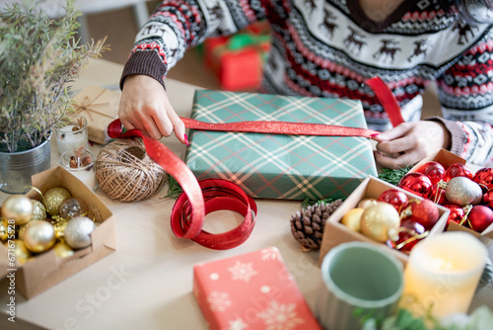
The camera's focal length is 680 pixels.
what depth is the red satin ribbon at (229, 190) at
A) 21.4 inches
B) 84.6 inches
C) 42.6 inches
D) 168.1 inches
C
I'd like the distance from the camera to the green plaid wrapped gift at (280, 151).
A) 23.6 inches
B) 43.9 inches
B
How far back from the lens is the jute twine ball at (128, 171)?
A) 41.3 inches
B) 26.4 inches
A
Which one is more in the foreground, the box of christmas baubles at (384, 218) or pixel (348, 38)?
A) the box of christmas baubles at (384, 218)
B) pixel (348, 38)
A
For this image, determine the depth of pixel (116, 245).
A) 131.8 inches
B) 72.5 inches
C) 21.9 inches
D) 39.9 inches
D
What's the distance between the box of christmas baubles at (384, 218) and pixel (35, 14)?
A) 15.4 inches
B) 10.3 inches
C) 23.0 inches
C
